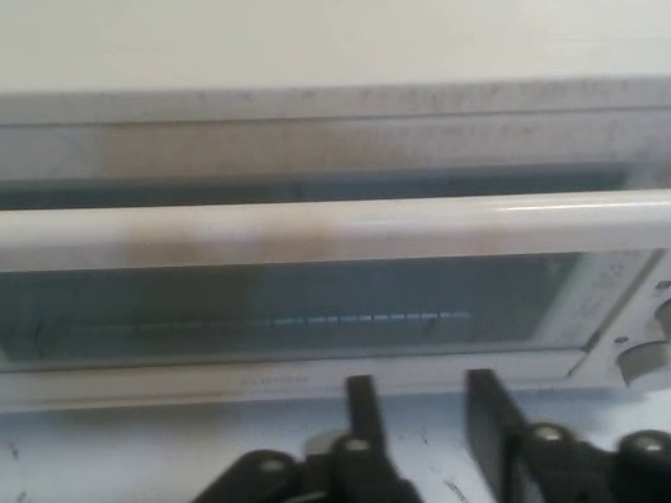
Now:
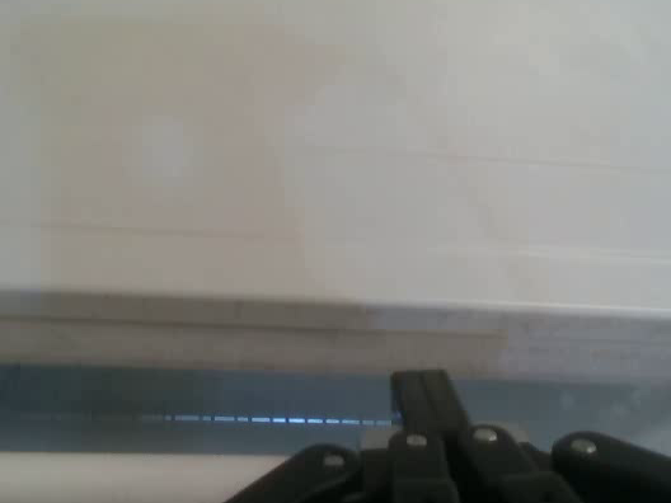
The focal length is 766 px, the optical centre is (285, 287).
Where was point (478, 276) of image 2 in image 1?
[393, 64]
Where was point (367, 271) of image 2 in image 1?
[304, 67]
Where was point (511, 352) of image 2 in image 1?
[434, 136]
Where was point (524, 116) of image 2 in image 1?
out of view
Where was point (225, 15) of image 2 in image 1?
out of view
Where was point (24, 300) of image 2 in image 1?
[44, 107]
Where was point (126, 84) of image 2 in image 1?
out of view
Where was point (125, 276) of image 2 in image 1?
[116, 81]
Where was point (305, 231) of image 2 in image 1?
[254, 45]
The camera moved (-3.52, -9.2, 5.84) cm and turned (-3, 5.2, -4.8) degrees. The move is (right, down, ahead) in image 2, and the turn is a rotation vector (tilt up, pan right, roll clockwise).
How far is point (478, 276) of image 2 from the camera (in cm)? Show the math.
Same point in image 1: (393, 64)
Lens distortion: small
With the camera's turn undone = (393, 64) rotated by (3, -5.2, 4.8) degrees = (344, 29)
Shift in y = 29 − 276 = -247 px
Pixels from centre = 29 − 287 = -258 px
Depth = (focal length × move down − pixels from centre × move ahead) ÷ shift = (766 × (-9.2) − (-258) × 5.84) ÷ (-247) = (-7047.2 − (-1506.72)) ÷ (-247) = -5540.48 ÷ (-247) = 22.4 cm
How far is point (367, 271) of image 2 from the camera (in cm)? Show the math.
Same point in image 1: (304, 67)
Lens distortion: small
With the camera's turn undone = (304, 67) rotated by (3, -5.2, 4.8) degrees = (255, 22)
Shift in y = 22 − 271 = -249 px
Pixels from centre = 22 − 287 = -265 px
Depth = (focal length × move down − pixels from centre × move ahead) ÷ shift = (766 × (-9.2) − (-265) × 5.84) ÷ (-249) = (-7047.2 − (-1547.6)) ÷ (-249) = -5499.6 ÷ (-249) = 22.1 cm
